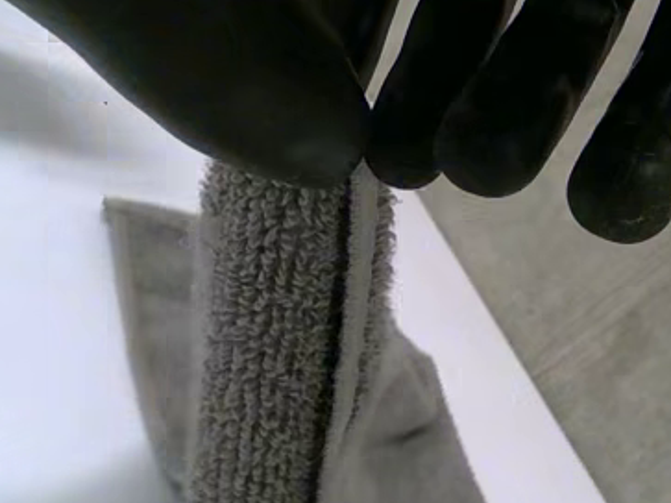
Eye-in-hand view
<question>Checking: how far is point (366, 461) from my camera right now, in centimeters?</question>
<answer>49.6 cm</answer>
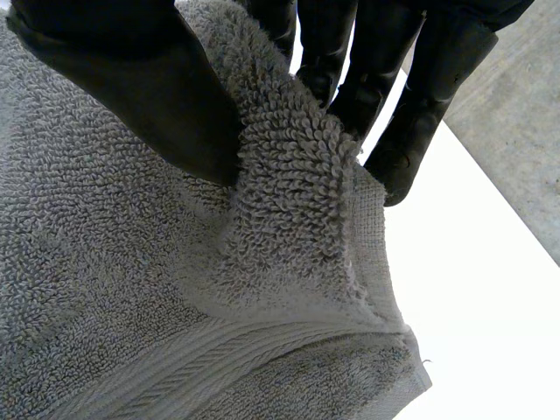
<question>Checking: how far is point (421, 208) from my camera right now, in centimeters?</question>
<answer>47.3 cm</answer>
